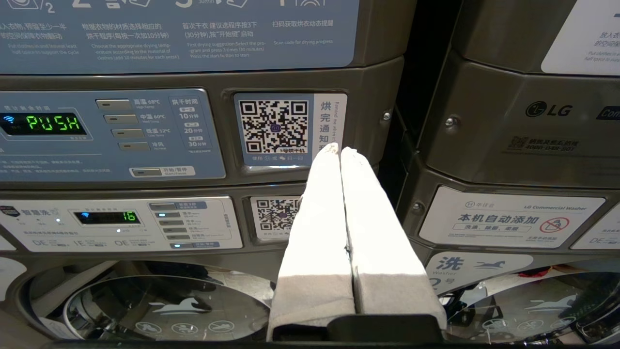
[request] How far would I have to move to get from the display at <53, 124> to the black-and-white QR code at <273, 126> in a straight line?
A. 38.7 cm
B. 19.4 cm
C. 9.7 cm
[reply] B.
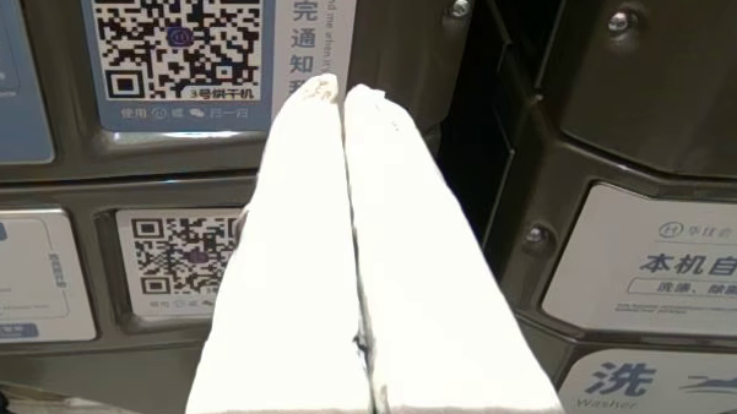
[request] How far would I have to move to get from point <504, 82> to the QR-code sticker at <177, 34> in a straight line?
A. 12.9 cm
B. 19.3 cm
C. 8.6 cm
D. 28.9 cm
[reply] B.
